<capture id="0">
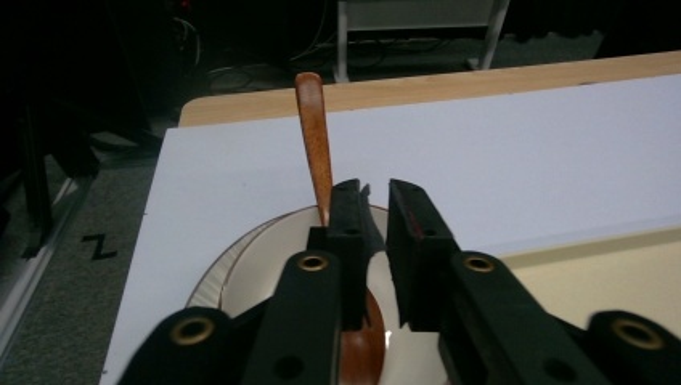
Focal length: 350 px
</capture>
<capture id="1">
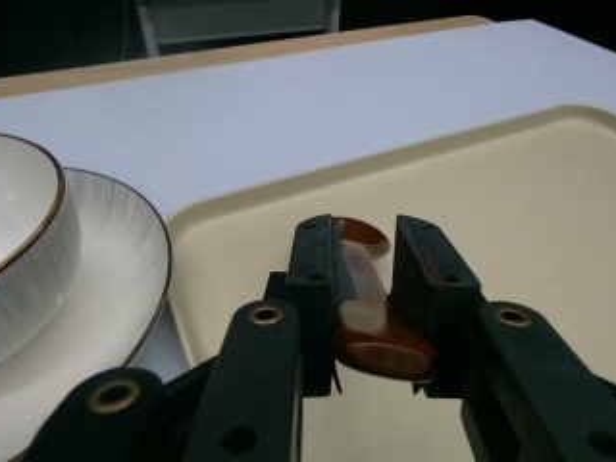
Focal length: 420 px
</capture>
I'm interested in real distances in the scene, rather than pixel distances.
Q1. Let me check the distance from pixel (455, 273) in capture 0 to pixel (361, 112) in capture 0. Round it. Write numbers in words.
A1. Thirteen inches

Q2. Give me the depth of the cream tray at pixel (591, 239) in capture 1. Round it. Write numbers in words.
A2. Twelve inches

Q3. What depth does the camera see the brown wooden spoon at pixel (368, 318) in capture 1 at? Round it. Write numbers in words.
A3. Three inches

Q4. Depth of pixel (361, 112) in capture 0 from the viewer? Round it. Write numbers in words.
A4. Fifteen inches

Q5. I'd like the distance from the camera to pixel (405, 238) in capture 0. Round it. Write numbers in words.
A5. Three inches

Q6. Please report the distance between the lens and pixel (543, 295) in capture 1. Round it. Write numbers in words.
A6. Ten inches

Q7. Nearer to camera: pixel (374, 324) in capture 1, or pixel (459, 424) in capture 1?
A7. Pixel (374, 324) in capture 1

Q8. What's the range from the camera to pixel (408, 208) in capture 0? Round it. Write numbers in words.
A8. Four inches

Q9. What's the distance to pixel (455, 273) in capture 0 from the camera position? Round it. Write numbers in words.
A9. Three inches

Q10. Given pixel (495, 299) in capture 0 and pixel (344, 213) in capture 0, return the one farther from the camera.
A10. Pixel (344, 213) in capture 0

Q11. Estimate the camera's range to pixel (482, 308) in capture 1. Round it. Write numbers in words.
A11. Three inches

